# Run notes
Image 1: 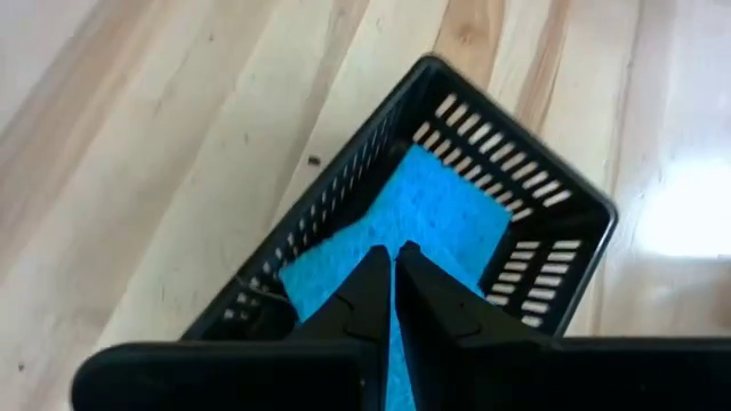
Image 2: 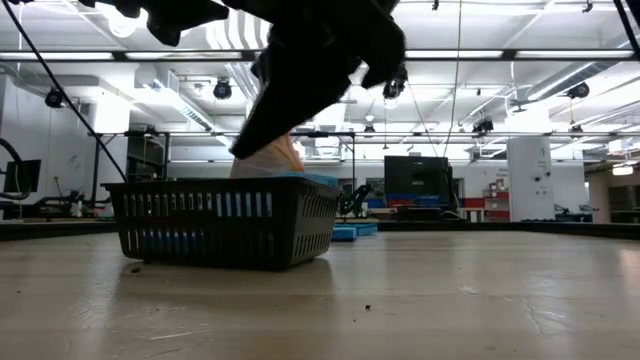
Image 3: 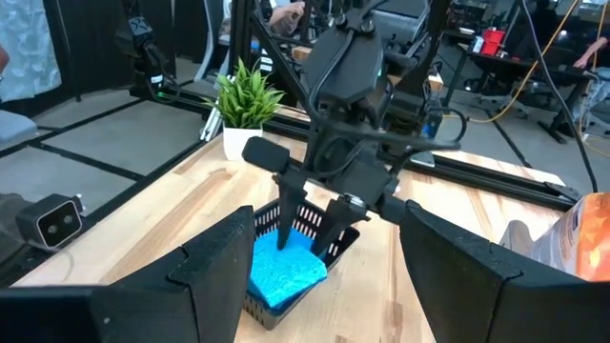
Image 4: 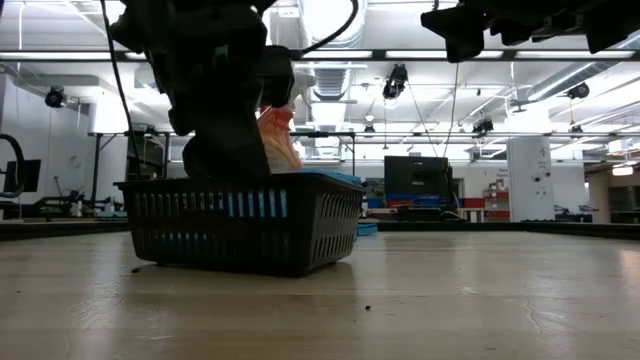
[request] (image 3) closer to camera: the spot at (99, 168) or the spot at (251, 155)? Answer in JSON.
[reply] {"value": "spot at (251, 155)"}
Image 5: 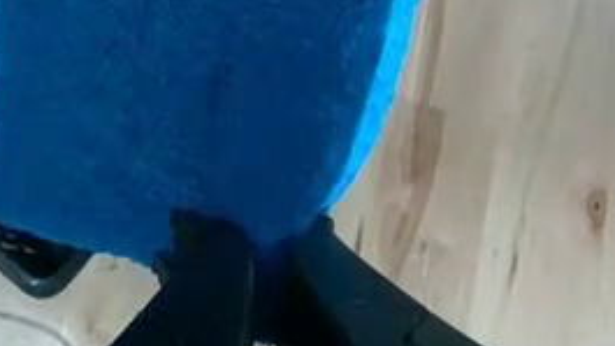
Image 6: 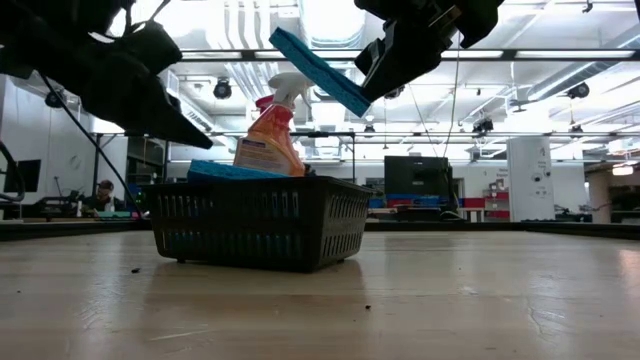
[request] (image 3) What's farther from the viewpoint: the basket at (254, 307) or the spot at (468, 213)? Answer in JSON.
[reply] {"value": "spot at (468, 213)"}
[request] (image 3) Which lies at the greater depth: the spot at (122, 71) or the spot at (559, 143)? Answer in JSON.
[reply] {"value": "spot at (559, 143)"}
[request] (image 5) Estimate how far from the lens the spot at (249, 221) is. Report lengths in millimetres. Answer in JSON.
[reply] {"value_mm": 108}
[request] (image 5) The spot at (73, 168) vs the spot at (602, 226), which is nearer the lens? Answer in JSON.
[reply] {"value": "spot at (73, 168)"}
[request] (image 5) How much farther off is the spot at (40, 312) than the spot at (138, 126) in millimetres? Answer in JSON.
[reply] {"value_mm": 133}
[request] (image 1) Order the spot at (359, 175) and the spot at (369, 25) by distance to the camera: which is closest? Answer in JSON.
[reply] {"value": "spot at (359, 175)"}
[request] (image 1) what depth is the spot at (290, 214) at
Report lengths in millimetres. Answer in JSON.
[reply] {"value_mm": 137}
